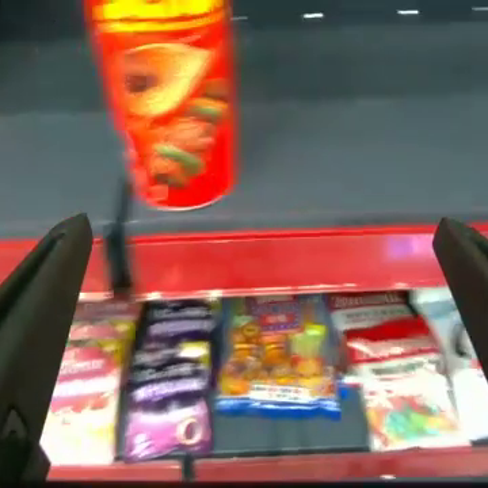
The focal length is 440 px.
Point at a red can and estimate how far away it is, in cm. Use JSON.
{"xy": [161, 38], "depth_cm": 19.2}
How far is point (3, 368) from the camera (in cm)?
7.6
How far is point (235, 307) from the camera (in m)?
0.645
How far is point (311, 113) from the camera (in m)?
0.336
